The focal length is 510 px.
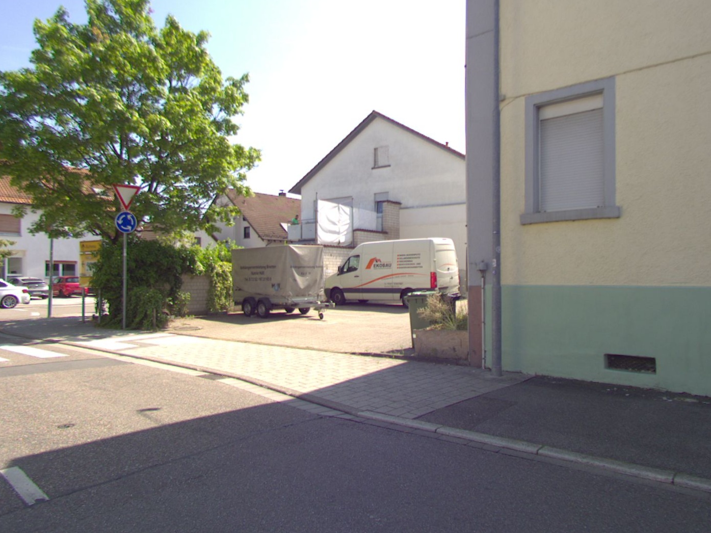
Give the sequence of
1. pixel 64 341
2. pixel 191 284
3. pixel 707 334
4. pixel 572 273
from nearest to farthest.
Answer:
pixel 707 334
pixel 572 273
pixel 64 341
pixel 191 284

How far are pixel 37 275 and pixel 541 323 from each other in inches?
1564

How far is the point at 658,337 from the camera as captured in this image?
617 centimetres

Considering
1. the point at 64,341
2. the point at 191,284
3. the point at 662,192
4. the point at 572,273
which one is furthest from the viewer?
the point at 191,284

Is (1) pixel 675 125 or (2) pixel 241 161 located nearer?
(1) pixel 675 125

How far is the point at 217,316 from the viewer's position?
17898 millimetres

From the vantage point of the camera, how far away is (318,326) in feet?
48.4

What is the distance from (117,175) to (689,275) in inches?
518

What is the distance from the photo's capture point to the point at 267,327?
14.9 m

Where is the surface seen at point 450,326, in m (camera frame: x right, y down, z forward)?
(1.73, 1.06, 9.25)

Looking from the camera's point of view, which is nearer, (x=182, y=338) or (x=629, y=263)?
(x=629, y=263)

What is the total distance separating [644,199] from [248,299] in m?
13.3

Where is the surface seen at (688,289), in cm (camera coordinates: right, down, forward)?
(390, 26, 598)

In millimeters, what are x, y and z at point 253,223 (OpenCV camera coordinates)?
(-9667, -3924, 48034)

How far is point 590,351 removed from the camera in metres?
6.69

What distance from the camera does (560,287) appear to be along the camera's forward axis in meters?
6.94

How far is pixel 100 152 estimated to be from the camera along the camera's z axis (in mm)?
18833

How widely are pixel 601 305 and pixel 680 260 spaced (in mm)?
1021

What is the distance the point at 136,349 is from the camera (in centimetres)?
1071

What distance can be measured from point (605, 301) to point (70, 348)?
35.6 feet

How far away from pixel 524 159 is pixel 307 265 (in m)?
10.3

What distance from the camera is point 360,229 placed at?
2544cm
